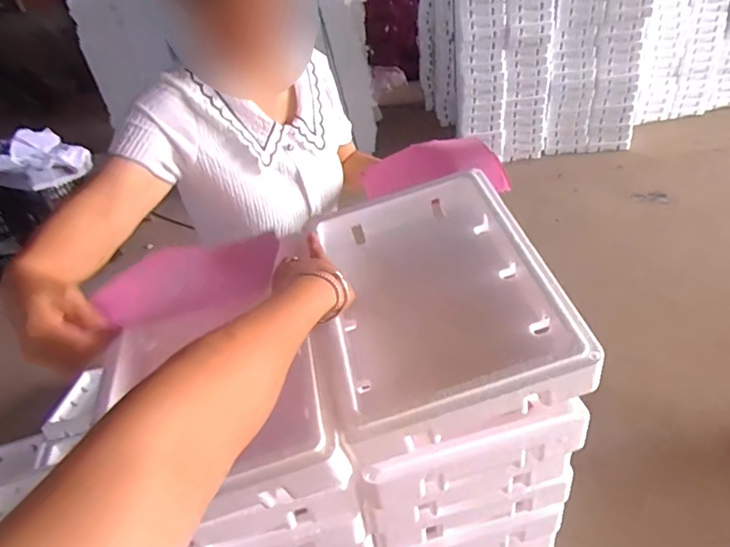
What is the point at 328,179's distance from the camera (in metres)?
0.953

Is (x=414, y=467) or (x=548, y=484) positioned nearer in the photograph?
(x=414, y=467)

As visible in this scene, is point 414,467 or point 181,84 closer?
point 414,467

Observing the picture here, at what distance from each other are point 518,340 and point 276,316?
287mm

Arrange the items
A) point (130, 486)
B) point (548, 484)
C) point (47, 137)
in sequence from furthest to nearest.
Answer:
1. point (47, 137)
2. point (548, 484)
3. point (130, 486)

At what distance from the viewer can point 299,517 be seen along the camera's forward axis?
0.571 meters

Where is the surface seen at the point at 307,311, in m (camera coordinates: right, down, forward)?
(-0.052, 0.035, 0.469)

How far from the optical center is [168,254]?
0.715 meters

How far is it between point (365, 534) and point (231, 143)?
59.3 cm

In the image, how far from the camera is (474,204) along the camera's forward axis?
0.689 meters

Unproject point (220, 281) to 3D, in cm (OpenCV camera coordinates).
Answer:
(-22.5, 1.2, 81.0)

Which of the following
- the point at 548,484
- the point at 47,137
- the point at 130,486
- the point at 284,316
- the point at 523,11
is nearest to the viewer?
the point at 130,486

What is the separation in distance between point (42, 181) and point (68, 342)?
1962 millimetres

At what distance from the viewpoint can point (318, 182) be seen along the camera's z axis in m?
0.934

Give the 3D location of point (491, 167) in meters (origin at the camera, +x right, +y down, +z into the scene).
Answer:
(0.216, -0.182, 0.853)

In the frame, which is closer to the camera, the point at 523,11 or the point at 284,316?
the point at 284,316

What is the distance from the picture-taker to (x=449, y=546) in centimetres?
65.5

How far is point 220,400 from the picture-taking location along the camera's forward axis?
332 mm

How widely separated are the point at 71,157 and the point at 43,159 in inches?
8.18

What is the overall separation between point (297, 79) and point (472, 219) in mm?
424

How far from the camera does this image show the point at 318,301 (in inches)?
19.03

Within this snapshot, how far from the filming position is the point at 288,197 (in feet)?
2.942
